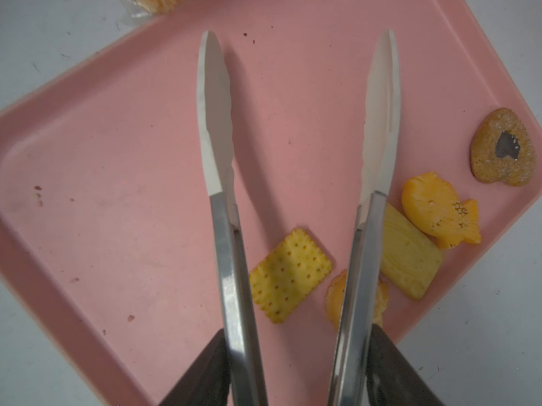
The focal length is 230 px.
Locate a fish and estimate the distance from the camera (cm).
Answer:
[439, 207], 17.5 cm

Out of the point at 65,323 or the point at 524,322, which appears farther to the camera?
the point at 524,322

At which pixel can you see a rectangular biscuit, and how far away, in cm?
(407, 256), 17.1 cm

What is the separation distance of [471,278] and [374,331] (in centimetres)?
19.2

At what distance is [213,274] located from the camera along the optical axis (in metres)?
0.169

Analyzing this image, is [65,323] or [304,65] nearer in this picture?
[65,323]

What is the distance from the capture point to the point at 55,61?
0.562 ft

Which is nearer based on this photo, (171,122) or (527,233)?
(171,122)

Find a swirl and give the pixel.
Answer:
(336, 295)

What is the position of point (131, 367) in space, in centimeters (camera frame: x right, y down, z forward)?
(-9.9, 10.9, 16.1)

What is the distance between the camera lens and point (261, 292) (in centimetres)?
16.2

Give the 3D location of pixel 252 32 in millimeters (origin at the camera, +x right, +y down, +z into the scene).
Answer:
(-14, -126, 185)

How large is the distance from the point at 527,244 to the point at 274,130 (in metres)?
0.265

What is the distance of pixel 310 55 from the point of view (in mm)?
191

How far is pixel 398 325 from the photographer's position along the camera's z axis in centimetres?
17.9

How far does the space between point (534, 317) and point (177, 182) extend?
0.350 m

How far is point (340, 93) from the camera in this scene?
0.636 feet

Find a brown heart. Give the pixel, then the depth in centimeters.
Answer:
[502,147], 20.2 centimeters

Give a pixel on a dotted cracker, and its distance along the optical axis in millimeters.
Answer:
[289, 274], 165 millimeters

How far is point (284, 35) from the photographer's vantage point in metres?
0.189

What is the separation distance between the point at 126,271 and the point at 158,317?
0.039 meters

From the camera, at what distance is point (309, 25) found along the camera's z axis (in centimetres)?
19.3
